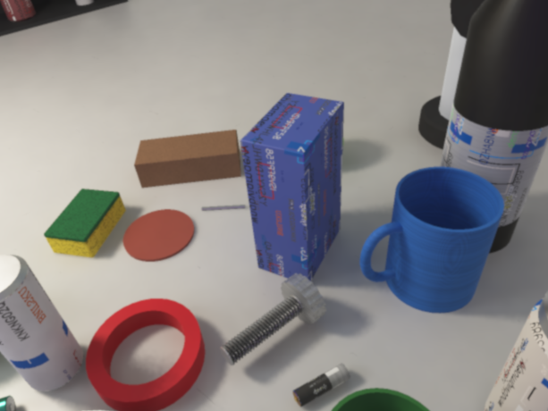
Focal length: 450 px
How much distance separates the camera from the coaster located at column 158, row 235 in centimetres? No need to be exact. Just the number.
54

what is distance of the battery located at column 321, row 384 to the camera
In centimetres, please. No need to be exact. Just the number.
38

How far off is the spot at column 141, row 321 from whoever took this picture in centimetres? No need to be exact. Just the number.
44

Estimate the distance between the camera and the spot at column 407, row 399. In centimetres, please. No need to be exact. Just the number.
29

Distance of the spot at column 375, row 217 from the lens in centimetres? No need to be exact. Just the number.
55

